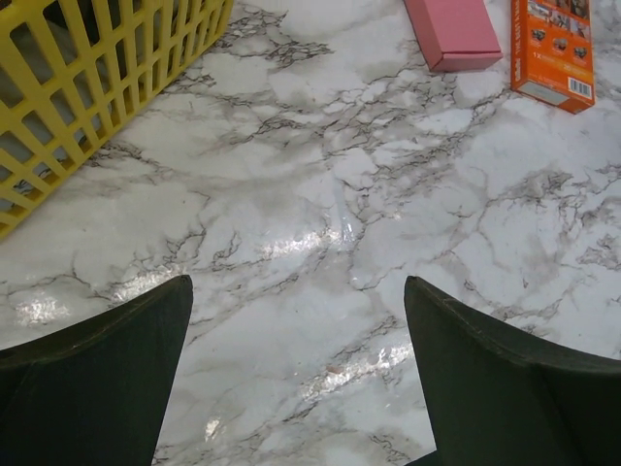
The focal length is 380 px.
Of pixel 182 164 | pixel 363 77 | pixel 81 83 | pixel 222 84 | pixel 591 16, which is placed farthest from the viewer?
pixel 591 16

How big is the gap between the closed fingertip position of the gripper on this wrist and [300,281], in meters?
0.165

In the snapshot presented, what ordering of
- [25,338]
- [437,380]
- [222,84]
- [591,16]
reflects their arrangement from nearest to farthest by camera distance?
[437,380]
[25,338]
[222,84]
[591,16]

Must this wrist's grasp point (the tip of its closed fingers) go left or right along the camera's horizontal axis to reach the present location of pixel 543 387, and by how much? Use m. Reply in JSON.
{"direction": "right", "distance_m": 0.043}

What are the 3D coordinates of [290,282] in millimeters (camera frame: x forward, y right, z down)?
(311, -18, 36)

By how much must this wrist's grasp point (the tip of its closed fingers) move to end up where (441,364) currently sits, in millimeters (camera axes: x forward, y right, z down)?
(-41, 43, 18)

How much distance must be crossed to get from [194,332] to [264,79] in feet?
0.740

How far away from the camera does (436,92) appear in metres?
0.397

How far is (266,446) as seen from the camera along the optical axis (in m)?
0.281

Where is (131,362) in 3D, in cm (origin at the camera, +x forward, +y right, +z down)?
(10.0, -4.8, 3.3)

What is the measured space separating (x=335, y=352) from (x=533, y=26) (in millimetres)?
424

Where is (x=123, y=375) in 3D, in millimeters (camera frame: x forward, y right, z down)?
(96, -48, 35)

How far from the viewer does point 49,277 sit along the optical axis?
0.261m

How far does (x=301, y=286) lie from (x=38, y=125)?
0.203 metres

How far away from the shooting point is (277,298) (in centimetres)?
30.5

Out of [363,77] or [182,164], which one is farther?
[363,77]

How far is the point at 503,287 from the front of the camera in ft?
1.222

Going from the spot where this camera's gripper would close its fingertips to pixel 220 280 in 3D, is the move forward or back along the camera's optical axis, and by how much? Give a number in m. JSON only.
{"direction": "forward", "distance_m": 0.146}

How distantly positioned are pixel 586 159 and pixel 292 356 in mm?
415

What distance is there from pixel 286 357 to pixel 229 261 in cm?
8.8

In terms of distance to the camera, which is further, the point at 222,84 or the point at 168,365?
the point at 222,84

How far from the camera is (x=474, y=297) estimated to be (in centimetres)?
36.0

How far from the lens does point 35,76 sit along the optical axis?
16.9cm

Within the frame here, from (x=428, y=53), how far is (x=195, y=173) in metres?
0.271

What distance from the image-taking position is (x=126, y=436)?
0.321 ft

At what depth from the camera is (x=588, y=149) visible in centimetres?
45.0

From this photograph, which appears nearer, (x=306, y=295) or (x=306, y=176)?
(x=306, y=295)
